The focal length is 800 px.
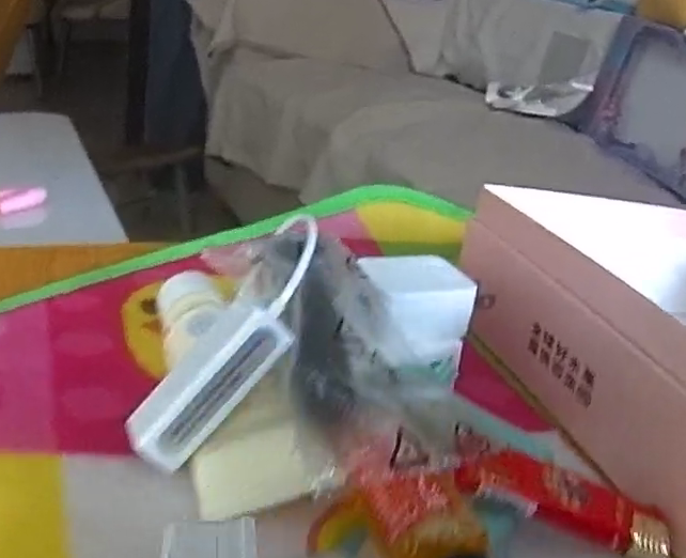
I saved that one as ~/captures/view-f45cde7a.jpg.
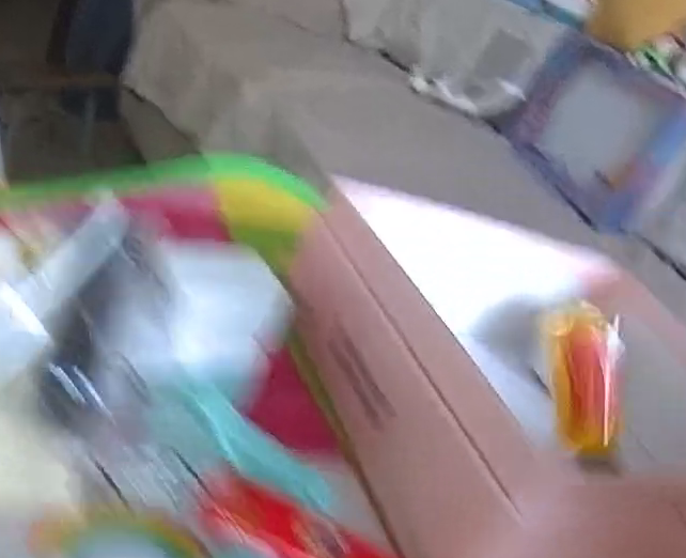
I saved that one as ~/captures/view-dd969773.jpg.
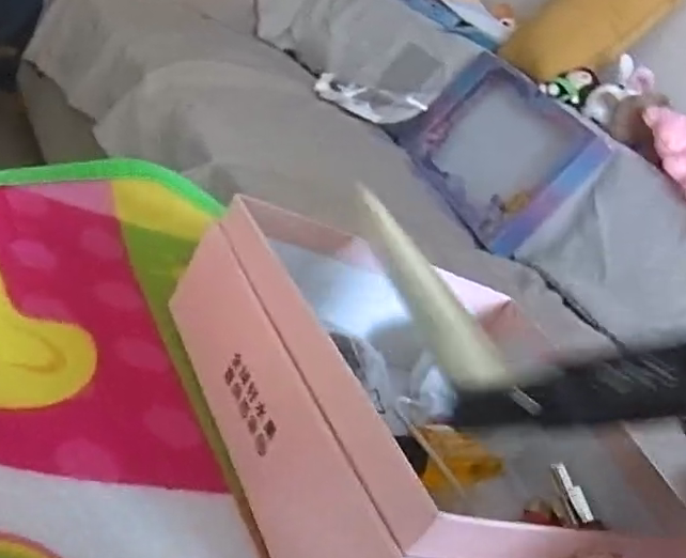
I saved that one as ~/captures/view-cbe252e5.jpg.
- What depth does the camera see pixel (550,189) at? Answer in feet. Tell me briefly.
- It's about 4.4 feet away.
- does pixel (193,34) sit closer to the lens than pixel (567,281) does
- No
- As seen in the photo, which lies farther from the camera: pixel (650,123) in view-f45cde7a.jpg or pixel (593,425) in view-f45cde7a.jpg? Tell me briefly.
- My answer is pixel (650,123) in view-f45cde7a.jpg.
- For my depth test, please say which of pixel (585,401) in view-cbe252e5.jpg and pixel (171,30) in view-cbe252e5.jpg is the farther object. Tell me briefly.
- Pixel (171,30) in view-cbe252e5.jpg is deeper.
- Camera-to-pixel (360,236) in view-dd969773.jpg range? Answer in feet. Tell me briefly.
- 1.1 feet or so.
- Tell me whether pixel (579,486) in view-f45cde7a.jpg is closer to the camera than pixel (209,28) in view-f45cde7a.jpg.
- Yes
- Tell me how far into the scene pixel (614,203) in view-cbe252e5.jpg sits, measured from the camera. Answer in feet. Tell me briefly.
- About 4.3 feet.
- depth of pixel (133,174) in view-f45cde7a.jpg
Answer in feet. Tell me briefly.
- Roughly 6.1 feet.
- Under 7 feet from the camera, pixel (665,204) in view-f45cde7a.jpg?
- Yes
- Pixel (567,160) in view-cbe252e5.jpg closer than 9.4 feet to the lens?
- Yes
